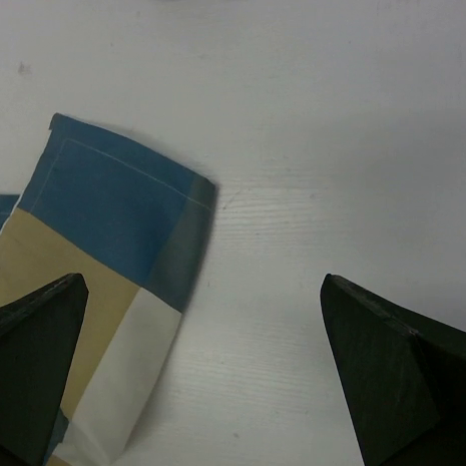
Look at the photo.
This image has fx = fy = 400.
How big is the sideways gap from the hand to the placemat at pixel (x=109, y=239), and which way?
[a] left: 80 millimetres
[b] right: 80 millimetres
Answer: [a] left: 80 millimetres
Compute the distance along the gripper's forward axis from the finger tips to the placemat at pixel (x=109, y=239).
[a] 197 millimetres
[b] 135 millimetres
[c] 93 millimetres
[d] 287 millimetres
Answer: [b] 135 millimetres
